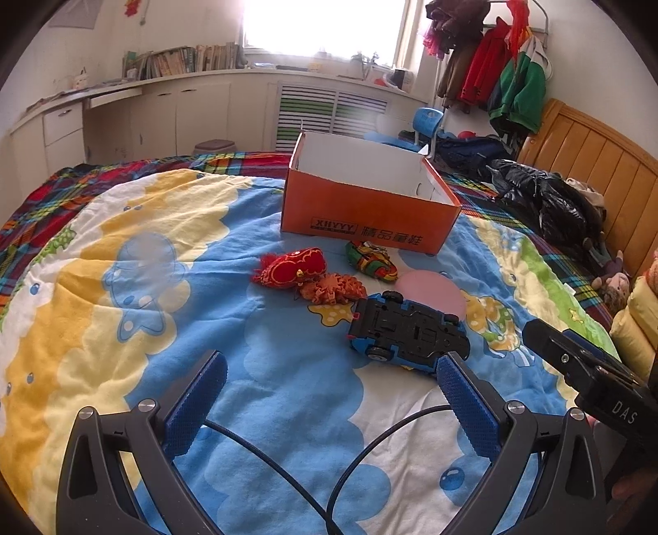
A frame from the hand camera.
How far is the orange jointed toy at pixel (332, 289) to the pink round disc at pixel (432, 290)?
0.116 m
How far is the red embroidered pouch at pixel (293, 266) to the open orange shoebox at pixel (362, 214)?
0.121 m
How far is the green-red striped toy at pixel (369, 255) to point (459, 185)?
0.674 m
